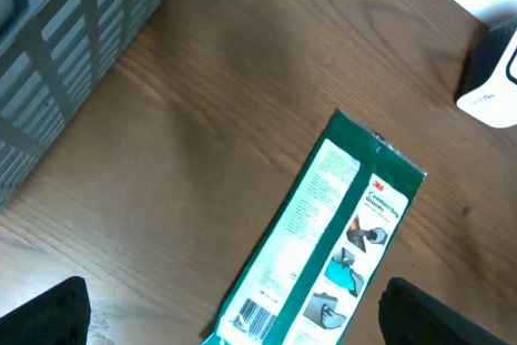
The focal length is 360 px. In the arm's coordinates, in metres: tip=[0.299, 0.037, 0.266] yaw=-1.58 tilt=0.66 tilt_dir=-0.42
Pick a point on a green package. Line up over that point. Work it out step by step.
Green package: pixel (296, 294)
Spot straight below the gripper: (151, 240)
Error right in the picture ≈ 0.149 m
Error up in the picture ≈ -0.056 m
Picture right, in the arm's axes = (cos(yaw), sin(yaw)) = (cos(-1.58), sin(-1.58)) = (-0.009, -1.000)
Picture up, in the arm's axes = (-sin(yaw), cos(yaw)) = (1.000, -0.009)
Move = error right * picture right + error up * picture up = 0.149 * (-0.009, -1.000) + (-0.056) * (1.000, -0.009) = (-0.057, -0.148) m
Goal = tip + move = (0.299, 0.037) + (-0.057, -0.148) = (0.242, -0.111) m
Distance to move = sqrt((-0.057)^2 + (-0.148)^2) = 0.159 m
Lined up before the move (within 0.02 m)? 0.159 >= 0.02, so no
